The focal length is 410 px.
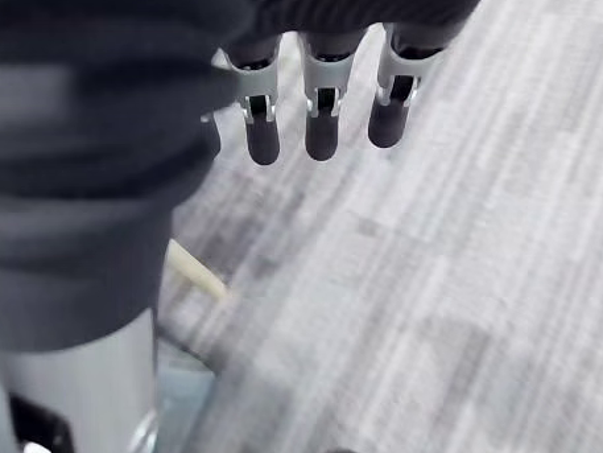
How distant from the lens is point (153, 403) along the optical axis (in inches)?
3.50

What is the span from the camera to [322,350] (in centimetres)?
58.2

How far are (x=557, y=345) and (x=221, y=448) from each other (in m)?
0.439

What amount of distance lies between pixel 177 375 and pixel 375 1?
0.485 metres

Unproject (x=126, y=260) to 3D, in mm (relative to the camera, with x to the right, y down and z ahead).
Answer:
(-29, 6, 66)

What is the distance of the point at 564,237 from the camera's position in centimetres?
59.7

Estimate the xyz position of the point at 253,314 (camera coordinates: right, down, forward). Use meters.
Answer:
(-0.071, 0.131, 0.617)

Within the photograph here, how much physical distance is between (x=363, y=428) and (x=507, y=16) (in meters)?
0.718

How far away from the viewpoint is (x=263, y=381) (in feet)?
1.897

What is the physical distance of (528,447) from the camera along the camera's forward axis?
511mm

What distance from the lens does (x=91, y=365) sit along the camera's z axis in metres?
0.070

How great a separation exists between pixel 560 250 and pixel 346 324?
294 millimetres

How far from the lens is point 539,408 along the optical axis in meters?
0.525

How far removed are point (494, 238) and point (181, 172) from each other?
0.612 metres

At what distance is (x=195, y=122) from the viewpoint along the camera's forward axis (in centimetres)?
6.5

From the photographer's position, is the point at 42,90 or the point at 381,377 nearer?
the point at 42,90

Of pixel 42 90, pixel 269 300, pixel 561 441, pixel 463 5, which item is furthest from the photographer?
pixel 269 300

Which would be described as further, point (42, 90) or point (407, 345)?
point (407, 345)

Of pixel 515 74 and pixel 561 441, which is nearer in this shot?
pixel 561 441

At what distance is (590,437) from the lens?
0.508 metres

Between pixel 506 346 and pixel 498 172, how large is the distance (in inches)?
9.78

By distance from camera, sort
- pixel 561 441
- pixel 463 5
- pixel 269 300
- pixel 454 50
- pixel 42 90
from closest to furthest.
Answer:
pixel 42 90 < pixel 463 5 < pixel 561 441 < pixel 269 300 < pixel 454 50

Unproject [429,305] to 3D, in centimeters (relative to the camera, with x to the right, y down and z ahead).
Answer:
(16.9, 10.5, 58.6)
